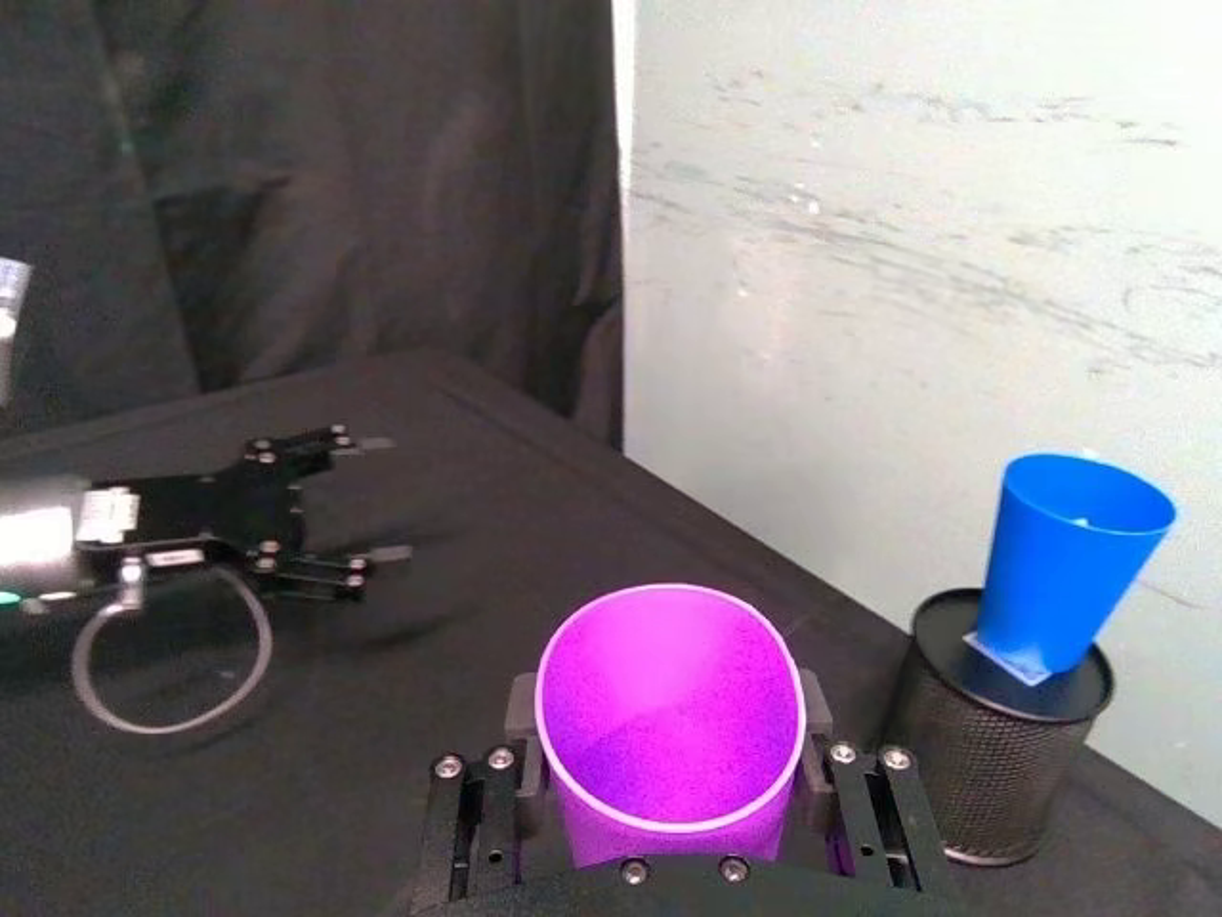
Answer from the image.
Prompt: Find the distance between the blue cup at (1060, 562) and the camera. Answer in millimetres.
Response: Approx. 295 mm.

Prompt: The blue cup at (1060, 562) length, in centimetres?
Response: Approx. 9.8 cm.

